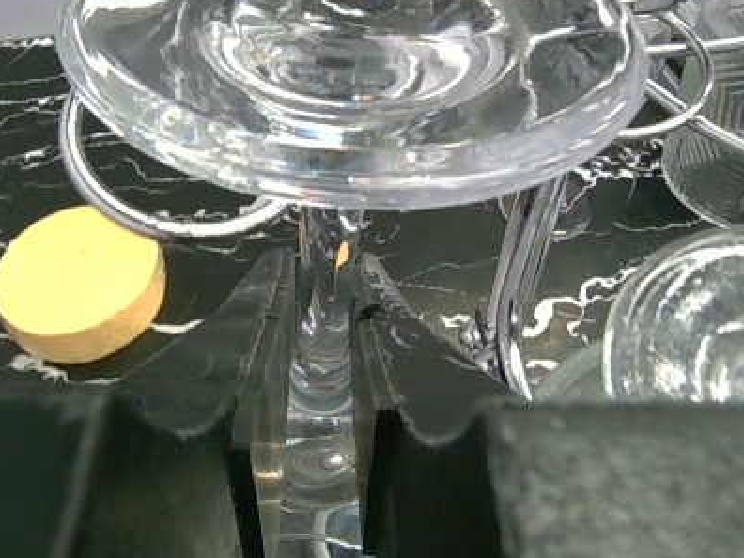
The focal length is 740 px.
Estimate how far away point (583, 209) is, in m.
0.568
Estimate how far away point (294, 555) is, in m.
0.398
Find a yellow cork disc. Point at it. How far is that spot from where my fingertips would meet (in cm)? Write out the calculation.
Where the fingertips would meet: pixel (318, 271), depth ≈ 14.9 cm
Yellow cork disc: pixel (77, 282), depth ≈ 47.1 cm
Forward = object depth - fingertip depth = 47.1 - 14.9 = 32.2 cm
Right of the fingertips ≈ -15.9 cm
Down from the fingertips ≈ 5.0 cm
Total distance = √(forward² + right² + down²) = √(32.2² + (-15.9)² + 5.0²) = 36.3 cm
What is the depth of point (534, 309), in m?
0.506
